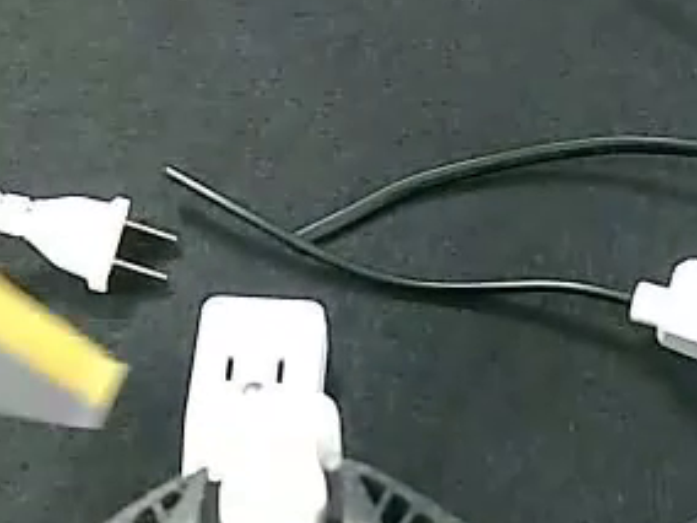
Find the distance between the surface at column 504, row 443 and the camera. 264 millimeters
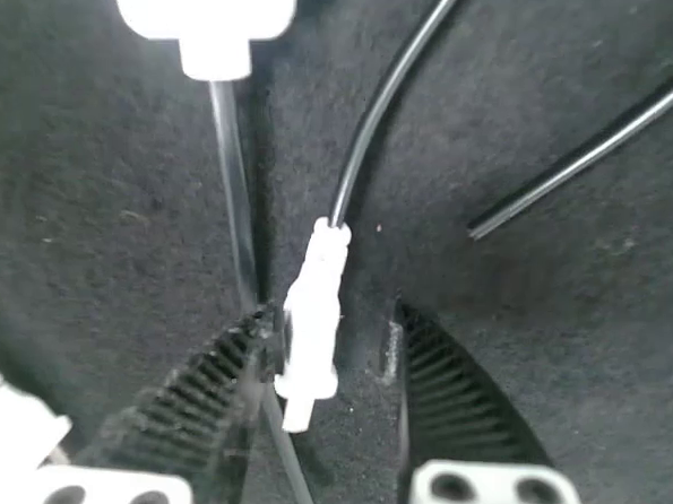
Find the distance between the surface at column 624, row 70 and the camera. 104 millimeters
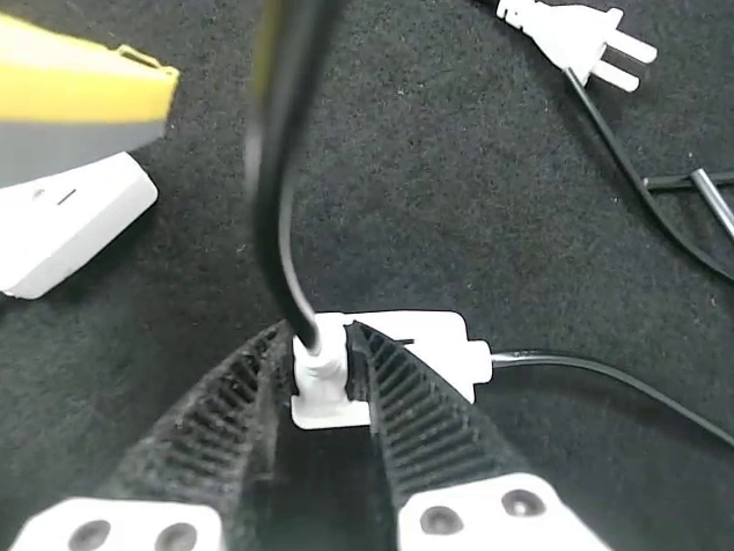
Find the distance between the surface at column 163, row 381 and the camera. 151 millimeters
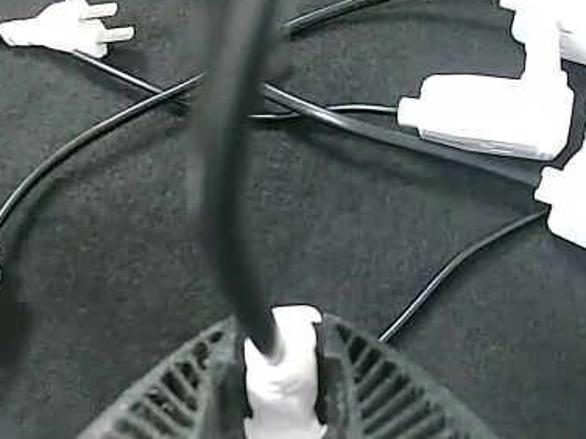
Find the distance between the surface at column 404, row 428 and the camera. 99 millimeters
